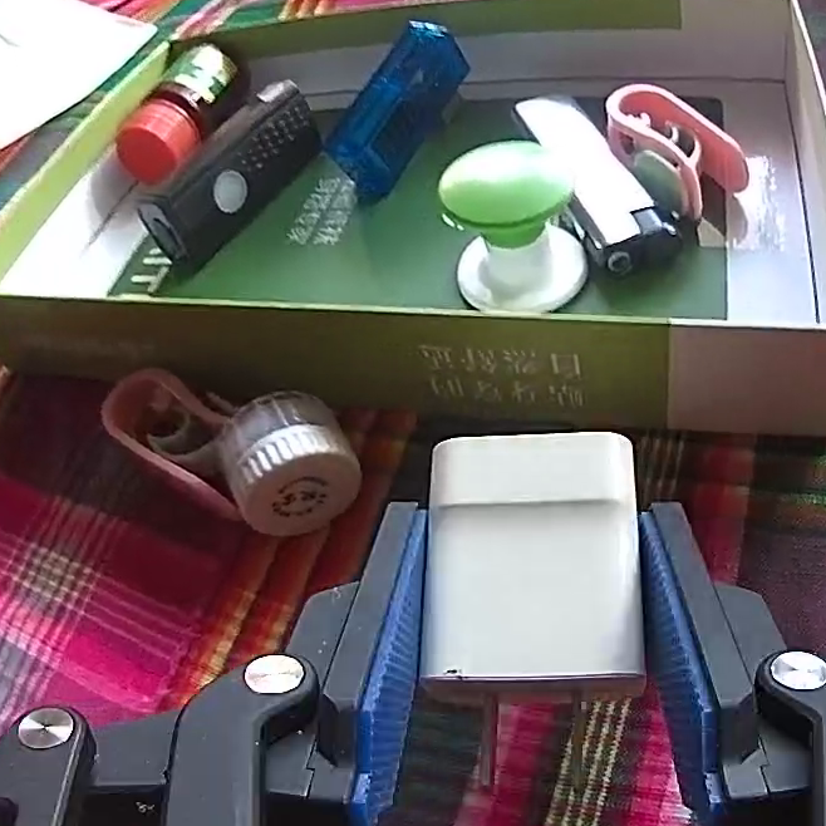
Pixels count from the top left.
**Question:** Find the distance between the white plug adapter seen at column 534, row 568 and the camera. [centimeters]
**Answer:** The white plug adapter seen at column 534, row 568 sits 10.9 cm from the camera.

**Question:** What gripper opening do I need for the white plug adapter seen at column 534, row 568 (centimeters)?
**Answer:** The true width of the white plug adapter seen at column 534, row 568 is 3.1 cm.

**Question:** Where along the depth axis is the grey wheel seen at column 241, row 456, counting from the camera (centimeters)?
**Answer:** The depth of the grey wheel seen at column 241, row 456 is 14.8 cm.

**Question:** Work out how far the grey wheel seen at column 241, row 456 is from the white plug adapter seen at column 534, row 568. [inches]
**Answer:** Straight-line distance, the grey wheel seen at column 241, row 456 to the white plug adapter seen at column 534, row 568: 2.8 in.

